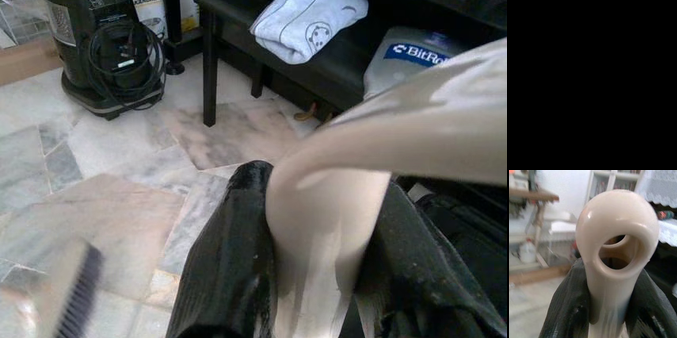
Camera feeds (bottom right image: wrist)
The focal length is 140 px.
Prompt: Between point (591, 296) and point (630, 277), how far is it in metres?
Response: 0.021 meters

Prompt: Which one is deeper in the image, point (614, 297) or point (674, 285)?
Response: point (674, 285)

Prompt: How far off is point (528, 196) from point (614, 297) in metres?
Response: 1.070 meters

